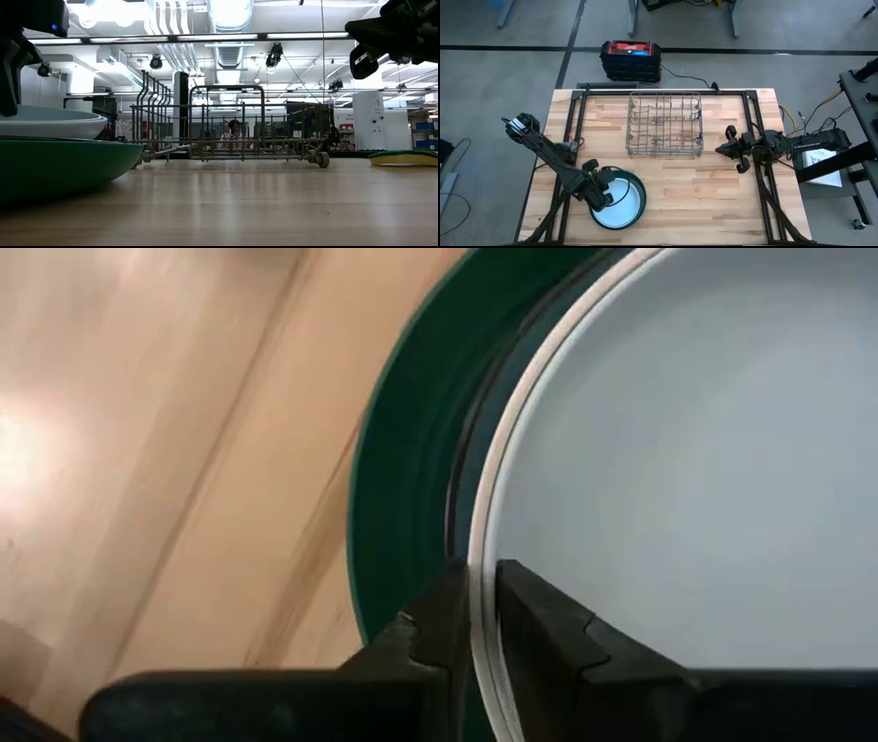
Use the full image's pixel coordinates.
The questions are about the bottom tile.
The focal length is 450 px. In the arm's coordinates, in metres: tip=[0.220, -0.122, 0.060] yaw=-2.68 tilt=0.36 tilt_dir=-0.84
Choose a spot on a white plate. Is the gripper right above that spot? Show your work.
White plate: pixel (686, 454)
Going straight down, the gripper lands at: (486, 545)
Gap right in the image ≈ 0.059 m
Gap up in the image ≈ 0.031 m
Image right, in the arm's axes = (cos(yaw), sin(yaw)) = (cos(-2.68), sin(-2.68)) = (-0.895, -0.445)
Image up, in the arm's axes = (-sin(yaw), cos(yaw)) = (0.445, -0.895)
Move = gap right × image right + gap up × image up = 0.059 × (-0.895, -0.445) + 0.031 × (0.445, -0.895) = (-0.039, -0.054) m
Goal = tip + move = (0.220, -0.122) + (-0.039, -0.054) = (0.181, -0.176) m
Length of the move = √((-0.039)² + (-0.054)²) = 0.067 m
Lined up (within 0.02 m)? 0.067 ≥ 0.02, so no
